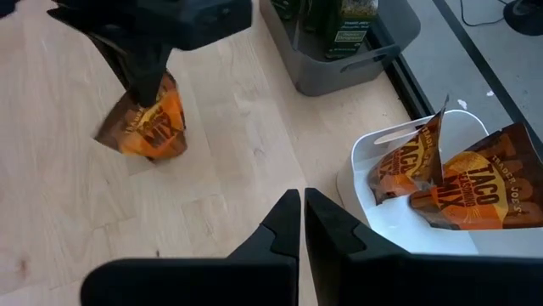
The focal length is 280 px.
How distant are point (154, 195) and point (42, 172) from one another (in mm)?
128

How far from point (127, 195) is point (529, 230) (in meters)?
0.390

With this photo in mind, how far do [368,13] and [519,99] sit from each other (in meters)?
1.580

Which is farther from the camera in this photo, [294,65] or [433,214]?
[294,65]

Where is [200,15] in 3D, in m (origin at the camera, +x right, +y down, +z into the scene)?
(-0.032, -0.063, 0.123)

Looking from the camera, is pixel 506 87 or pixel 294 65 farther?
pixel 506 87

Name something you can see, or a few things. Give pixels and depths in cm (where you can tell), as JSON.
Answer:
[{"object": "white bin", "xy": [373, 221]}, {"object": "orange-brown taco-mix packet", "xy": [146, 123], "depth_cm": 23.5}]

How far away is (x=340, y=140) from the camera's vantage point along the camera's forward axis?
13.17 inches

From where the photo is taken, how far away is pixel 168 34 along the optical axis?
0.409 feet

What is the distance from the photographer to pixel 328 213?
82 millimetres

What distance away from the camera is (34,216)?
0.286 meters

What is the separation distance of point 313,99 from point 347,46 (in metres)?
0.079

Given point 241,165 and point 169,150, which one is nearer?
point 169,150

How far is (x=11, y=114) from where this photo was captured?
1.049ft

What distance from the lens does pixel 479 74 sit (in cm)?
141.2

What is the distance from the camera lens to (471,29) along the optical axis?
59.58 inches

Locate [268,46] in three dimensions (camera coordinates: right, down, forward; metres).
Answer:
(-0.006, -0.148, 0.372)

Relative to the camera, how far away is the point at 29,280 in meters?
0.267
